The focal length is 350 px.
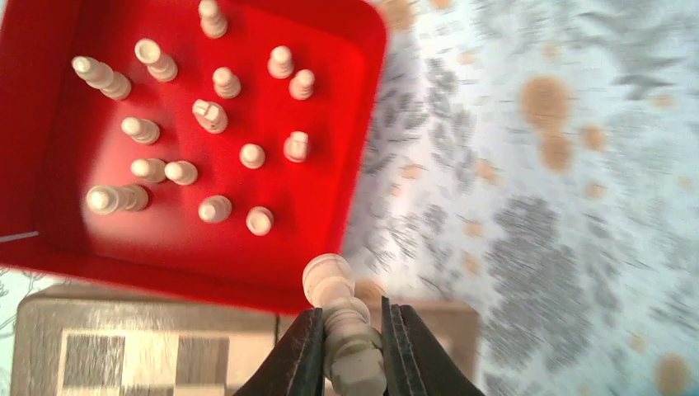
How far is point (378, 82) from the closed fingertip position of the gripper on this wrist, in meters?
0.145

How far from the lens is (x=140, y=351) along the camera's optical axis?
0.688 feet

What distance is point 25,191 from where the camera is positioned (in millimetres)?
199

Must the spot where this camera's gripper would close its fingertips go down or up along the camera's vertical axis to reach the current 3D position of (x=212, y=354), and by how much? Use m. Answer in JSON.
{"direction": "down", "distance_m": 0.061}

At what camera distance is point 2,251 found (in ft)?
0.589

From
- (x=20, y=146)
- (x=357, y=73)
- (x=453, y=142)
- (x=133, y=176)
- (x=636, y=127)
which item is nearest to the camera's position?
(x=20, y=146)

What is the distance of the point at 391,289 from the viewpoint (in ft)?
0.876

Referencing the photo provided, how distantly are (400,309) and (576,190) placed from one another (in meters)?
0.278

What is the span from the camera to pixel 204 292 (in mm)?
198

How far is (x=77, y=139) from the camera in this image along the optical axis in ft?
0.715

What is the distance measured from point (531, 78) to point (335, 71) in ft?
0.530

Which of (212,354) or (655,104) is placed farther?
(655,104)

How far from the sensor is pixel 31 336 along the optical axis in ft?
0.653

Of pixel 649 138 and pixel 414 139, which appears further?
pixel 649 138

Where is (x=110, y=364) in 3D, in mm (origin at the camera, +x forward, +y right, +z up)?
(207, -143, -96)

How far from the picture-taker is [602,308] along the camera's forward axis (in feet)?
1.004

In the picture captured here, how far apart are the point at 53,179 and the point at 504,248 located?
1.048ft

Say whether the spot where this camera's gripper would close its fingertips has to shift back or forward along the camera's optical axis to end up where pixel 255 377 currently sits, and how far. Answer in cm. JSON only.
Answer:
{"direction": "back", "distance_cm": 3.6}

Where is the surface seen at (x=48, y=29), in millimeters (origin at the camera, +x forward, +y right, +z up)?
(188, -163, 92)

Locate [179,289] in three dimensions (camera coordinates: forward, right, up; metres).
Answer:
(0.195, -0.095, -0.049)

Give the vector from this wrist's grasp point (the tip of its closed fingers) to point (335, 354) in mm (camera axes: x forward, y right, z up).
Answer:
(-10, -6, -3)

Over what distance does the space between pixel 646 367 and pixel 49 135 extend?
1.632ft

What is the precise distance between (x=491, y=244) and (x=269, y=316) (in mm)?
178

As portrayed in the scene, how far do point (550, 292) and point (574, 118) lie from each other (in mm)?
148

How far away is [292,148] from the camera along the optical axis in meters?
0.213

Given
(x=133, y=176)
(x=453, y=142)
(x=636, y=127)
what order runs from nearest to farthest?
(x=133, y=176), (x=453, y=142), (x=636, y=127)

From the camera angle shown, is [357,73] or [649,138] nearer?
[357,73]
